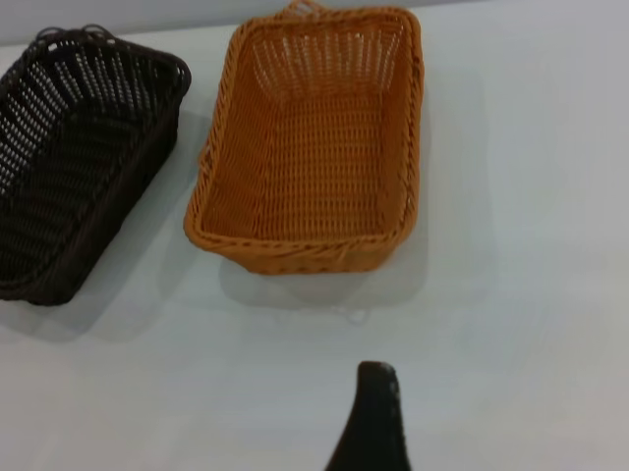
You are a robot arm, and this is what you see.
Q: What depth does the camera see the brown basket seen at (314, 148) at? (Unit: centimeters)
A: Approximately 63.4 cm
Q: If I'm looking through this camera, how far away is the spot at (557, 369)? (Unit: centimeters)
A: Approximately 47.0 cm
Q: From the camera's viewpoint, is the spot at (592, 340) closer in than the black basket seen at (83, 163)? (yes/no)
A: Yes
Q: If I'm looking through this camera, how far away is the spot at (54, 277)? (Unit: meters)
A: Approximately 0.534 m
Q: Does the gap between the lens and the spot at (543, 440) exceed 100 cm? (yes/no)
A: No
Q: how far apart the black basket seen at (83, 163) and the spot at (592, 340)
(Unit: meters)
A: Approximately 0.543 m
